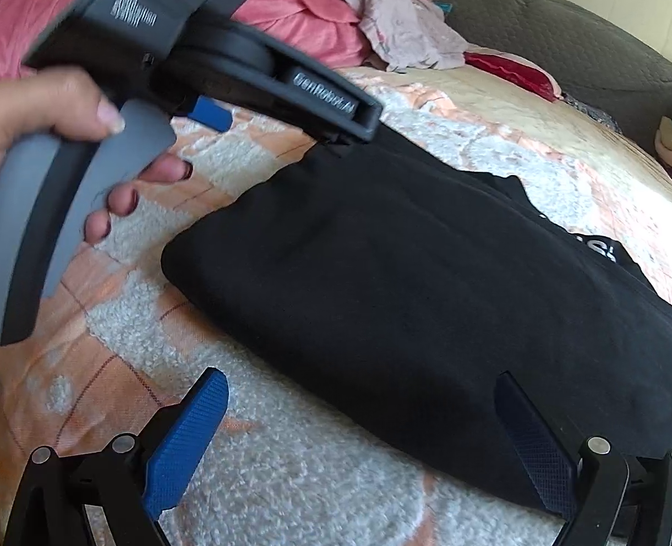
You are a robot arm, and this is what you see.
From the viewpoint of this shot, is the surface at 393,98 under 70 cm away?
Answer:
Yes.
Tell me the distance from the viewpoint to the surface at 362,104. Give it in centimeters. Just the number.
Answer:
11.9
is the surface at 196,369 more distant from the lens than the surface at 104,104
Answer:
Yes.
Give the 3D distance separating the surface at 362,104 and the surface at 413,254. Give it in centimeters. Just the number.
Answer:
7.7
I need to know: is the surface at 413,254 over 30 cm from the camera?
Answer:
No.
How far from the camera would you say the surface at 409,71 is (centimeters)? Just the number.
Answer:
73.5
